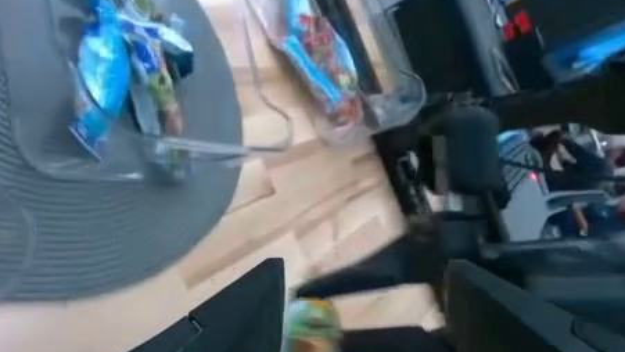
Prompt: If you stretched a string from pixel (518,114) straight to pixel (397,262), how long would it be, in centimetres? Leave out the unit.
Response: 39.8

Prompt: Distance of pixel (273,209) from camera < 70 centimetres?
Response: yep

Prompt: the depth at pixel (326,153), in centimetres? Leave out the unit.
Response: 60.0

